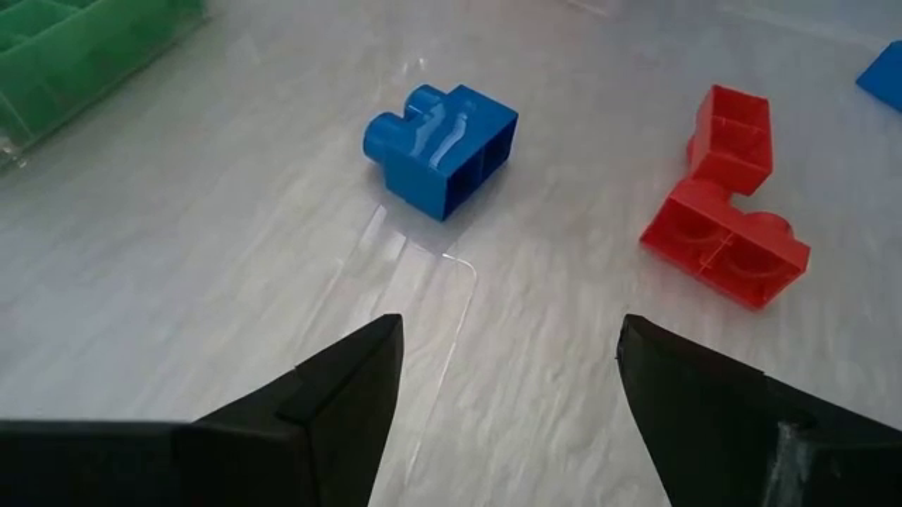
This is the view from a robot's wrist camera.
Measured across, the blue block at 440,148 comes to 7 cm.
The distance between the camera and the red block at 727,149 comes out to 23 cm.
